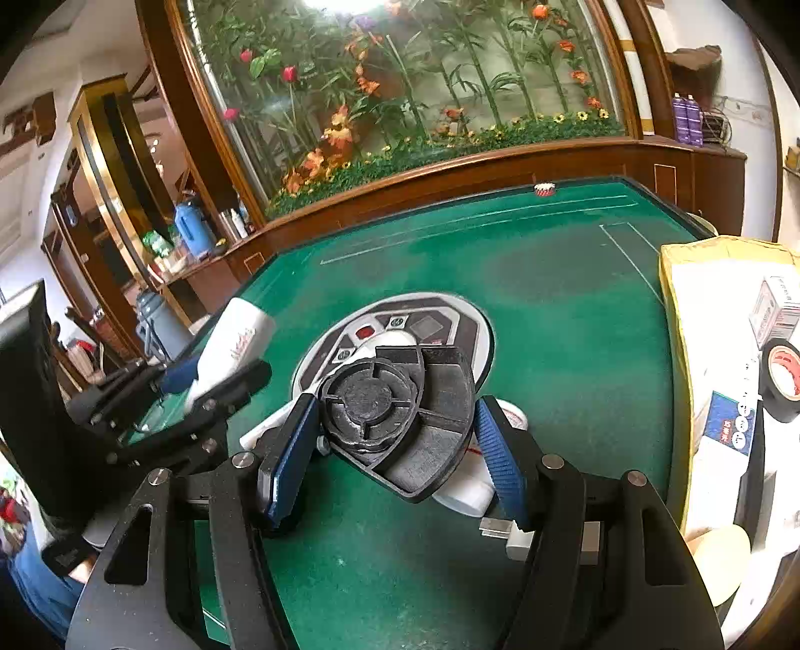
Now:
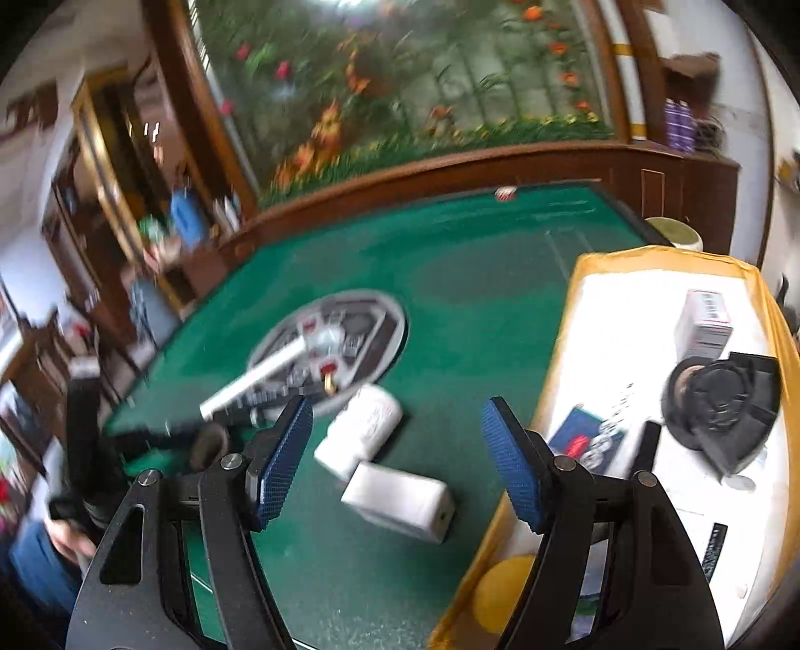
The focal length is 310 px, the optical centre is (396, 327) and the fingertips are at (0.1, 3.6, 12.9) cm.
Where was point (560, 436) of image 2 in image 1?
[713, 420]
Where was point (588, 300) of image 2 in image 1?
[684, 288]
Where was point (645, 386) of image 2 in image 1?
[755, 367]
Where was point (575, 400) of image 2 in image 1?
[711, 384]
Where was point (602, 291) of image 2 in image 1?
[692, 280]
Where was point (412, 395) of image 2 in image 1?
[525, 397]
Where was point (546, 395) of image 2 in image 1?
[684, 382]
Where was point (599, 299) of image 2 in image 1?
[692, 288]
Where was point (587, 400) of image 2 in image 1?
[719, 384]
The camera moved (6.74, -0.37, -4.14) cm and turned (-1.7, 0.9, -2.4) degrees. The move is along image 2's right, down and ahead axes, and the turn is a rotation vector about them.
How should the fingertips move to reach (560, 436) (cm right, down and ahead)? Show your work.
In image 1: (713, 420)
Lens distortion: too large to triangulate
Estimated depth: about 12.6 cm
Right of the camera: about 7.9 cm
Down from the camera: about 5.2 cm
From the fingertips = (right, down, depth) - fingertips = (7.9, 5.2, 12.6) - (0.1, 3.6, 12.9) = (7.8, 1.6, -0.3) cm
Is that point where the fingertips would close? no
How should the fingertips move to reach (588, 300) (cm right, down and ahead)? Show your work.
In image 1: (684, 288)
Lens distortion: too large to triangulate
Estimated depth: about 19.0 cm
Right of the camera: about 13.7 cm
Down from the camera: about -1.9 cm
From the fingertips = (right, down, depth) - fingertips = (13.7, -1.9, 19.0) - (0.1, 3.6, 12.9) = (13.6, -5.5, 6.1) cm
Is that point where the fingertips would close? no
